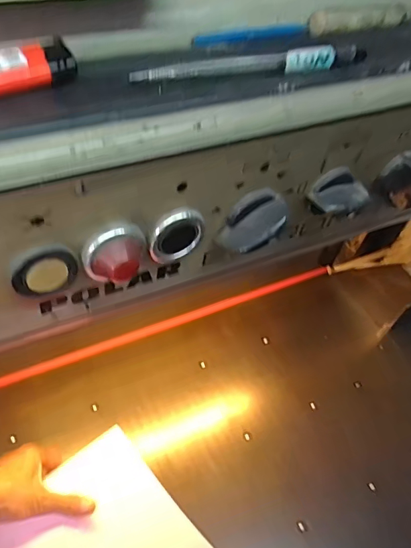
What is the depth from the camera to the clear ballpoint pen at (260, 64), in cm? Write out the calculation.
Edge pixels: (128, 81), (365, 52)
True size across the view ~ 12.6 cm
Apparent size = sqrt((365 - 128)**2 + (81 - 52)**2) = 239 px
Focal length ~ 450 px
Depth = focal length * true size / apparent size = 450 * 12.6 / 239 = 23.7 cm
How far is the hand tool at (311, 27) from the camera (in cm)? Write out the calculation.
Edge pixels: (190, 42), (409, 12)
True size across the view ~ 13.6 cm
Apparent size = sqrt((409 - 190)**2 + (42 - 12)**2) = 221 px
Depth = focal length * true size / apparent size = 450 * 13.6 / 221 = 27.7 cm
